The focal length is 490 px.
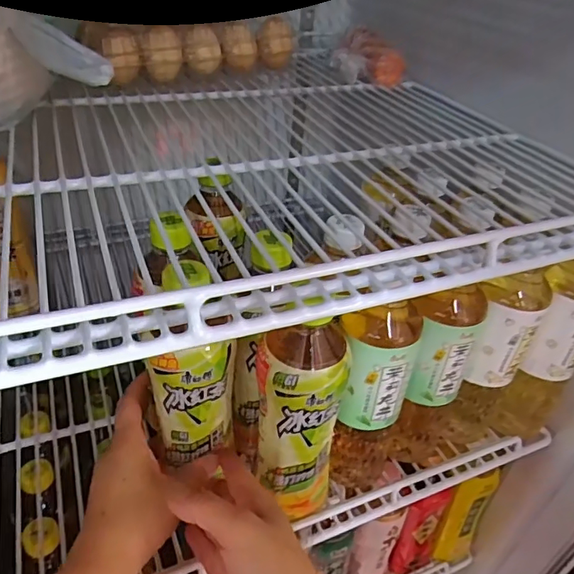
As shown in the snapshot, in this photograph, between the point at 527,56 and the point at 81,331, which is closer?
the point at 81,331

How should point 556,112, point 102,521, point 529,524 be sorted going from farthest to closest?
point 529,524, point 556,112, point 102,521

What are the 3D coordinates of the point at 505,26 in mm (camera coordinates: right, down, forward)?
(222, -265, 498)

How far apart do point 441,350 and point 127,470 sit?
243 mm

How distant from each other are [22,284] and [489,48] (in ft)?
1.874

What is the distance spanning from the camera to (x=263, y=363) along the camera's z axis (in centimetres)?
31.9

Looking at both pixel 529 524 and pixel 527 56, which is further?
pixel 529 524

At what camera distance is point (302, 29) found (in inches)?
27.46

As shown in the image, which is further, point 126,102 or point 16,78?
point 126,102

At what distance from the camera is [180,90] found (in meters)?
0.517

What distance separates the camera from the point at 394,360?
1.138 ft

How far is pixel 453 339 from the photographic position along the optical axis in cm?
37.0

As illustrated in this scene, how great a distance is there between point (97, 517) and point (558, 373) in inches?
15.21

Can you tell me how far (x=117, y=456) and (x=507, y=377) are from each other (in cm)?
32.1

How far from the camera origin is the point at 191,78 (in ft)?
1.748

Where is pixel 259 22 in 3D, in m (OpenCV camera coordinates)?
(-0.030, -0.289, 0.535)

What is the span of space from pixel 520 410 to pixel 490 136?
269 millimetres

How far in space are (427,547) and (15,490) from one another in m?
0.496

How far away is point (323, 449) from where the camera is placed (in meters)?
0.371

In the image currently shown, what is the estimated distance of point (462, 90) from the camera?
55.7 centimetres

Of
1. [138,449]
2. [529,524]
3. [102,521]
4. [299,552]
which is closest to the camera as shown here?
[299,552]

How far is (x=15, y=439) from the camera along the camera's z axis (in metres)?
0.453

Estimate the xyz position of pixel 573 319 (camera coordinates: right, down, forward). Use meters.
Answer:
(0.235, 0.027, 0.402)
